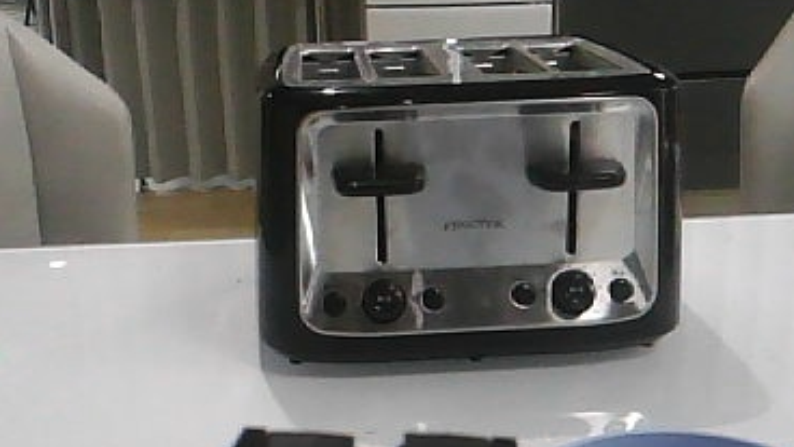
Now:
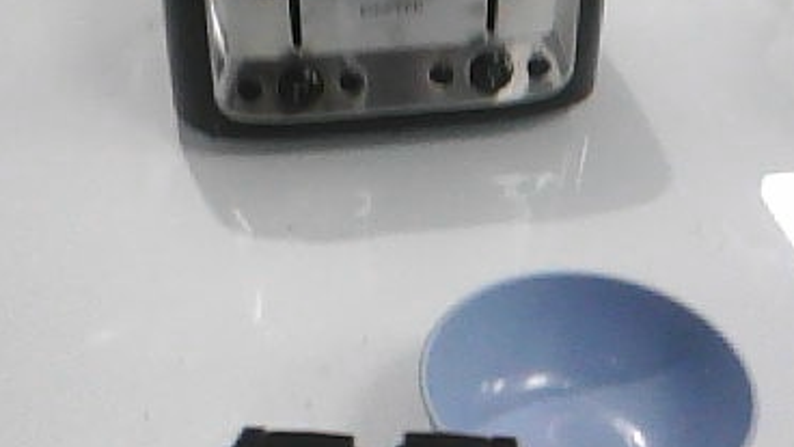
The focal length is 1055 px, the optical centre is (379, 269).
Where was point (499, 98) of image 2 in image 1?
[582, 320]
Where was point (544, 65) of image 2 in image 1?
[627, 288]
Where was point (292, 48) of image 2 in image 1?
[377, 262]
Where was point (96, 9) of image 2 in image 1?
[187, 267]
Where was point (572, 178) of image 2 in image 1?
[663, 396]
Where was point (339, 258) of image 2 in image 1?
out of view
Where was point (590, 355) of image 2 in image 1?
out of view
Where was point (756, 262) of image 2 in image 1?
out of view
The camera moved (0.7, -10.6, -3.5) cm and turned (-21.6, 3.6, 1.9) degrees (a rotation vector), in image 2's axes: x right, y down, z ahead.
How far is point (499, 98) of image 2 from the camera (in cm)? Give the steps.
Same point in image 1: (582, 320)
Lens distortion: small
Without the rotation = (582, 320) rotated by (21.6, -3.6, -1.9) degrees = (517, -95)
Parallax in y = -95 − 98 = -193 px
Pixels from centre = -95 − 269 = -364 px
Depth = (focal length × move down − pixels from centre × move ahead) ÷ parallax = (1055 × (-10.6) − (-364) × (-3.5)) ÷ (-193) = (-11183 − 1274) ÷ (-193) = -12457 ÷ (-193) = 64.5 cm
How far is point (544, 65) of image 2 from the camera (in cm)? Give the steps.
Same point in image 1: (627, 288)
Lens distortion: small
Without the rotation = (627, 288) rotated by (21.6, -3.6, -1.9) degrees = (565, -132)
Parallax in y = -132 − 65 = -197 px
Pixels from centre = -132 − 269 = -401 px
Depth = (focal length × move down − pixels from centre × move ahead) ÷ parallax = (1055 × (-10.6) − (-401) × (-3.5)) ÷ (-197) = (-11183 − 1403.5) ÷ (-197) = -12586.5 ÷ (-197) = 63.9 cm
